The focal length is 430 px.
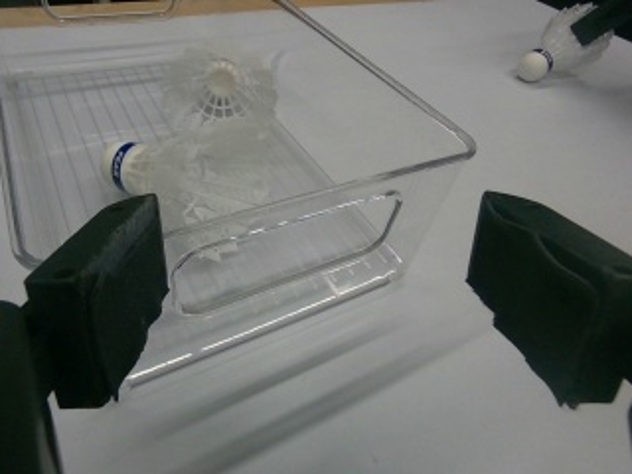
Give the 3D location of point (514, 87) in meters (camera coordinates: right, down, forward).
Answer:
(0.187, -0.141, 0.415)

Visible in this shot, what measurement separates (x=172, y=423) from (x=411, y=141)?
0.493 feet

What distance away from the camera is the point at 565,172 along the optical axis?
0.318 meters

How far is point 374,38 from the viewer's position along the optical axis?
445mm

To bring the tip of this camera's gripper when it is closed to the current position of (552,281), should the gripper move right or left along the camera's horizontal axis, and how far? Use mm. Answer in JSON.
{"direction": "right", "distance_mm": 40}

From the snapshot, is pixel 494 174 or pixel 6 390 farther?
pixel 494 174

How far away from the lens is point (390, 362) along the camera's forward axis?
18.3 centimetres

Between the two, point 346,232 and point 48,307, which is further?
point 346,232

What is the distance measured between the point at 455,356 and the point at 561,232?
119 millimetres

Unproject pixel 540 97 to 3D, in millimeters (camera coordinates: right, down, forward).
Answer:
(206, -129, 407)

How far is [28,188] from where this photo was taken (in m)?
0.209

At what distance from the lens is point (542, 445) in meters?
0.169

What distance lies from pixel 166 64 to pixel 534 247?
1.063 feet

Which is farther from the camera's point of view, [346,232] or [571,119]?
[571,119]

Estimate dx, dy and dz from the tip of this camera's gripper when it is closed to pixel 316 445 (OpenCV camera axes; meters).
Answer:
(-0.003, 0.068, 0.040)

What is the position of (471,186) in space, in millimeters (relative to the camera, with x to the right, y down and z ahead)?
(100, -33, 284)

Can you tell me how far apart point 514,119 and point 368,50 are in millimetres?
151

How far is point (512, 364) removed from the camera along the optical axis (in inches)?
7.61

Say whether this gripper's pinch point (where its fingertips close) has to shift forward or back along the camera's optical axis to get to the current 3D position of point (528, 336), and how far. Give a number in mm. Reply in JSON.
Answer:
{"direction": "back", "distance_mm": 26}

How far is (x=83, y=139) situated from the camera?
24.7 cm

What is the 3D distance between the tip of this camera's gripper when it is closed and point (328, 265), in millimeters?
97

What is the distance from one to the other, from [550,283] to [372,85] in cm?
15.0

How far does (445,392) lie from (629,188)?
9.43 inches

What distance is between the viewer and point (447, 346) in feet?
0.634

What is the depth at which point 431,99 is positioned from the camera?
1.194ft

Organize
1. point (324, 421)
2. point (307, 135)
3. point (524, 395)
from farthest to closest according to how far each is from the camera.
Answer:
1. point (307, 135)
2. point (524, 395)
3. point (324, 421)

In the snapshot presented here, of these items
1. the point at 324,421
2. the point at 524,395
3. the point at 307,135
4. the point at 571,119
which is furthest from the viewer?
the point at 571,119
